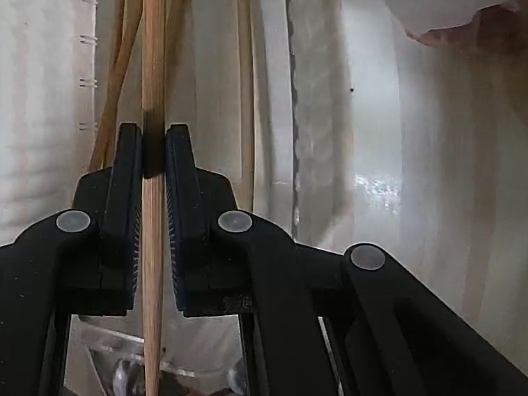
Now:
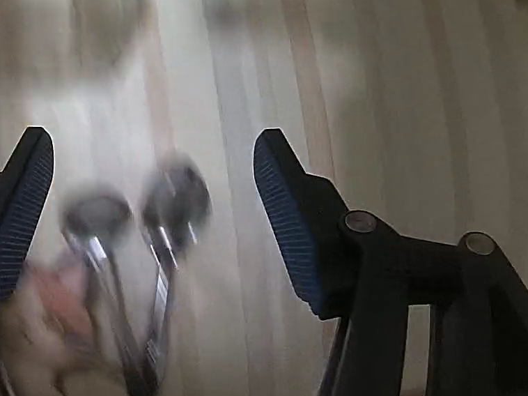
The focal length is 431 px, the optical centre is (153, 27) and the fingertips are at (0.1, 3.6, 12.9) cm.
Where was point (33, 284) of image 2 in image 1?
out of view
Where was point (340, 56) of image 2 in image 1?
[510, 251]
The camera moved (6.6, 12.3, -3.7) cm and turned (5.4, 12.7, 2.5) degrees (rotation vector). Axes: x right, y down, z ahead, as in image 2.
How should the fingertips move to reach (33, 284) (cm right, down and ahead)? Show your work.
Same point in image 1: out of view, so can't triangulate
Estimated depth ≈ 23.3 cm
Right of the camera ≈ -7.6 cm
Down from the camera ≈ 16.5 cm
From the fingertips = (right, down, depth) - fingertips = (-7.6, 16.5, 23.3) - (0.1, 3.6, 12.9) = (-7.7, 12.9, 10.4) cm
Would closing now pinch that exact spot? no
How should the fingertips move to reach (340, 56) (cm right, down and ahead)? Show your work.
Same point in image 1: (510, 251)
Lens distortion: too large to triangulate
Estimated depth ≈ 21.7 cm
Right of the camera ≈ 10.1 cm
Down from the camera ≈ 1.6 cm
From the fingertips = (right, down, depth) - fingertips = (10.1, 1.6, 21.7) - (0.1, 3.6, 12.9) = (10.0, -2.0, 8.8) cm
Would closing now pinch that exact spot? no
